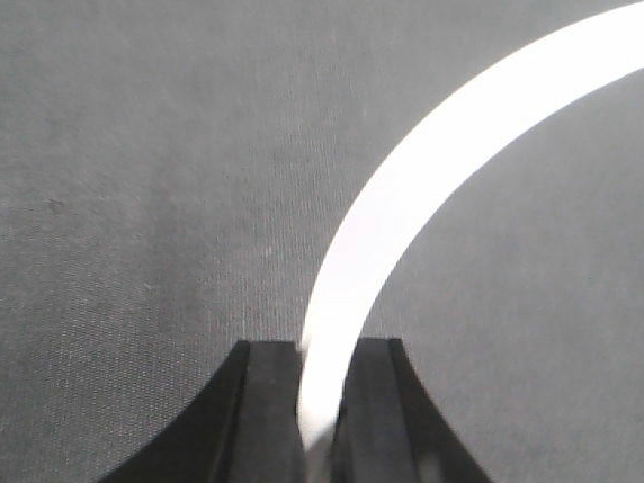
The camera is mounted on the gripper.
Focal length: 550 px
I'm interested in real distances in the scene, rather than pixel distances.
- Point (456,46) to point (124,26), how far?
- Approximately 251 mm.
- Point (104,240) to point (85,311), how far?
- Approximately 43 mm.
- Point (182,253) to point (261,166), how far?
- Approximately 79 mm.
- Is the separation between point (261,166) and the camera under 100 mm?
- Nope.
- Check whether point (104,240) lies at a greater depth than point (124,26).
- Nope.
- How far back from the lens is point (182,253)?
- Approximately 327 mm.
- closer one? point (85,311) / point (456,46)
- Point (85,311).
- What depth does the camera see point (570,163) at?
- Approximately 391 mm.
